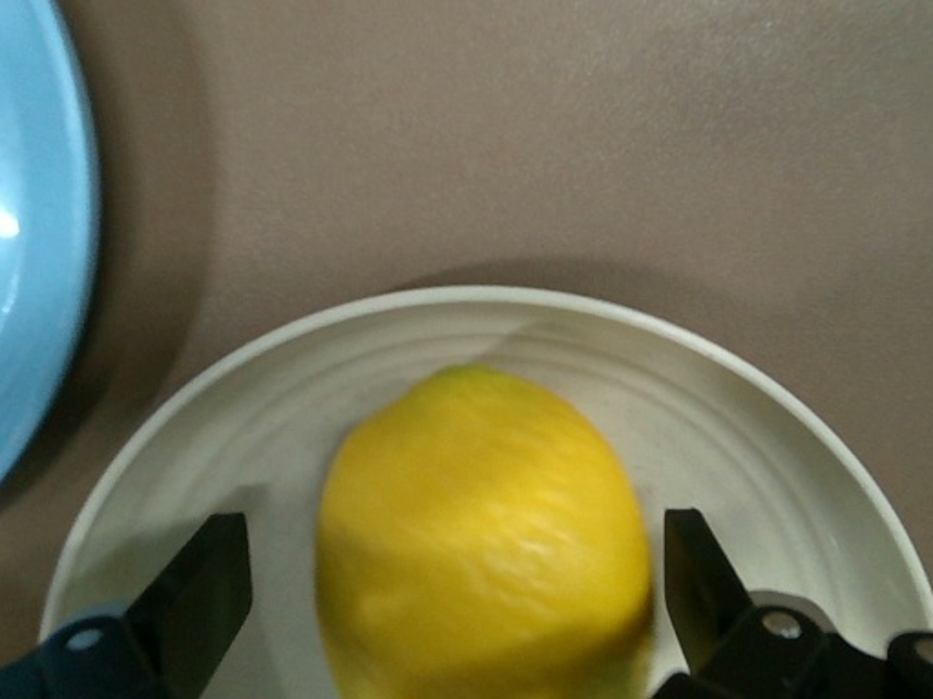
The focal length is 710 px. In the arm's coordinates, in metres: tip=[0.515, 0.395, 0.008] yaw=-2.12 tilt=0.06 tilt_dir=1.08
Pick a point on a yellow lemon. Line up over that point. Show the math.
Yellow lemon: pixel (486, 535)
Spot straight below the gripper: (458, 520)
Error right in the picture ~ 0.010 m
Error up in the picture ~ 0.014 m, after correcting for the viewing angle (in raw pixels, the point is below the landing spot)
Picture right, in the arm's axes = (cos(yaw), sin(yaw)) = (cos(-2.12), sin(-2.12)) = (-0.522, -0.853)
Picture up, in the arm's axes = (-sin(yaw), cos(yaw)) = (0.853, -0.522)
Move = error right * picture right + error up * picture up = 0.010 * (-0.522, -0.853) + 0.014 * (0.853, -0.522) = (0.007, -0.016) m
Goal = tip + move = (0.515, 0.395) + (0.007, -0.016) = (0.522, 0.379) m
Length of the move = sqrt(0.007**2 + (-0.016)**2) = 0.017 m
Lined up already (within 0.02 m)? 0.017 < 0.02, so yes
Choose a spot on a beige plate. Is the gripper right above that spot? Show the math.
Beige plate: pixel (775, 427)
Spot straight below the gripper: (458, 520)
Error right in the picture ~ 0.071 m
Error up in the picture ~ 0.024 m
Picture right, in the arm's axes = (cos(yaw), sin(yaw)) = (cos(-2.12), sin(-2.12)) = (-0.522, -0.853)
Picture up, in the arm's axes = (-sin(yaw), cos(yaw)) = (0.853, -0.522)
Move = error right * picture right + error up * picture up = 0.071 * (-0.522, -0.853) + 0.024 * (0.853, -0.522) = (-0.017, -0.073) m
Goal = tip + move = (0.515, 0.395) + (-0.017, -0.073) = (0.498, 0.322) m
Length of the move = sqrt((-0.017)**2 + (-0.073)**2) = 0.075 m
Lined up (within 0.02 m)? 0.075 >= 0.02, so no
